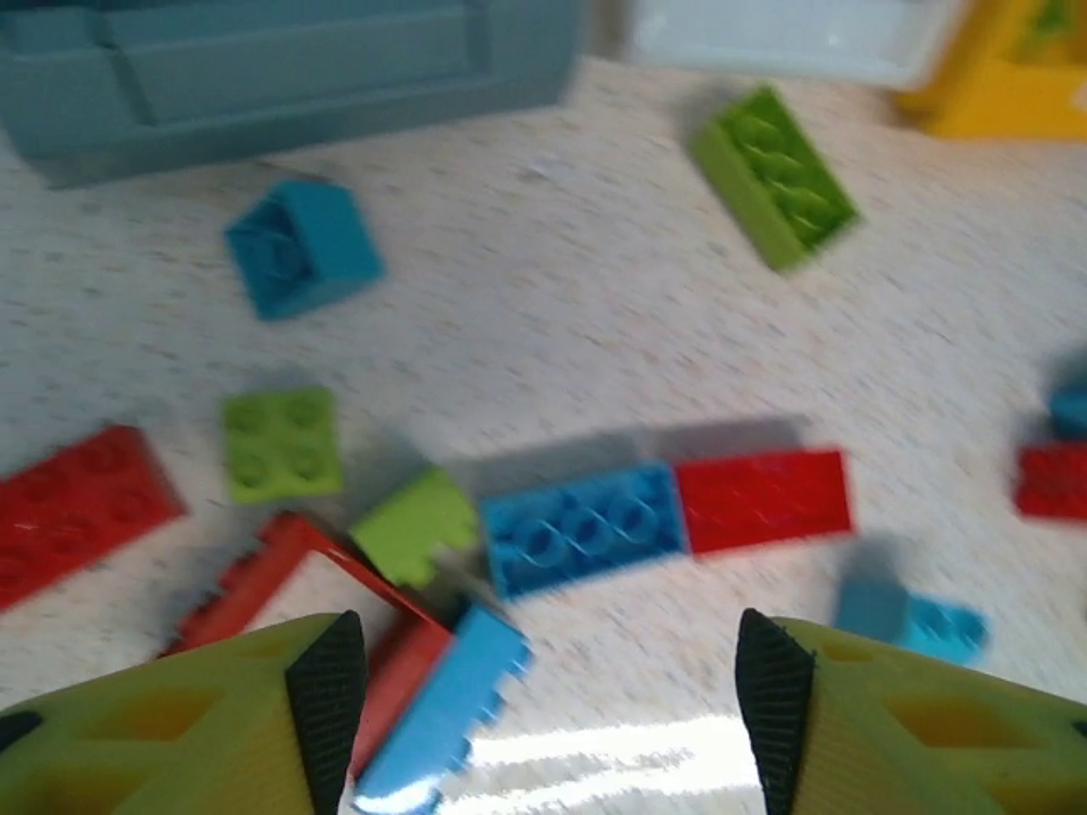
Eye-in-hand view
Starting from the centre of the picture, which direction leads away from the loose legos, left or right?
Right.

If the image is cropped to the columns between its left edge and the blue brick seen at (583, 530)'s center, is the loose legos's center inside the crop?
Yes.

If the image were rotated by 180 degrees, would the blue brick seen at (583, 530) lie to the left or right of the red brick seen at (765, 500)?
Right.

